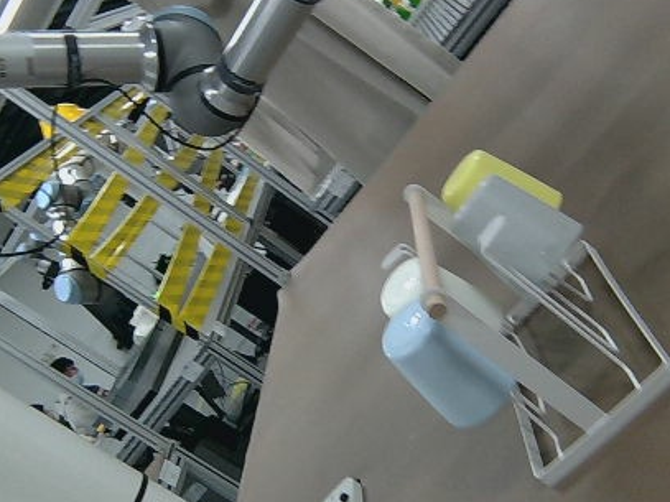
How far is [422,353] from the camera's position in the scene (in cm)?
55.2

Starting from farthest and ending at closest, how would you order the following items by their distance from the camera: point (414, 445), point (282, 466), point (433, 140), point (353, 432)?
point (433, 140)
point (282, 466)
point (353, 432)
point (414, 445)

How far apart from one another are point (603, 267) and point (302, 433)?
0.589 m

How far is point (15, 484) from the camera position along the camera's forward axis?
0.683m

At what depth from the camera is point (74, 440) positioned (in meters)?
0.741

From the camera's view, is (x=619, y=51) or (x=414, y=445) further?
(x=619, y=51)

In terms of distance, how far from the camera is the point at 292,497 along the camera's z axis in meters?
1.010

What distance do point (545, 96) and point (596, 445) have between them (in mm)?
690

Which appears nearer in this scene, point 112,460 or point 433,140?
point 112,460

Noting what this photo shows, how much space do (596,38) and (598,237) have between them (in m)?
0.462

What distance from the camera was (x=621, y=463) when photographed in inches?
20.84

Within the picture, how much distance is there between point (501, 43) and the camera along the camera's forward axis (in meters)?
1.550

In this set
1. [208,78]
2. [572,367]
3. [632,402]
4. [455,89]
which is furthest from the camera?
[455,89]

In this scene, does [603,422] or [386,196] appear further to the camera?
[386,196]

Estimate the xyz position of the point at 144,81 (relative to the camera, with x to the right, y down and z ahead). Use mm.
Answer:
(-311, -276, 1243)

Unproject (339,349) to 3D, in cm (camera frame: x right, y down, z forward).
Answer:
(0.8, 16.0, 122.8)

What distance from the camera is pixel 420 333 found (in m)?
0.552

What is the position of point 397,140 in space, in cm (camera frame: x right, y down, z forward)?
(19.4, -34.3, 239.0)

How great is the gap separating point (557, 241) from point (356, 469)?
1.469 ft

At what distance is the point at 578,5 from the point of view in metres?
1.264

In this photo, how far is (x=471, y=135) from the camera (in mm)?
1327

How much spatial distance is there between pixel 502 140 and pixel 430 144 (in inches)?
14.65

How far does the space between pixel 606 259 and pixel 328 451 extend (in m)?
0.467
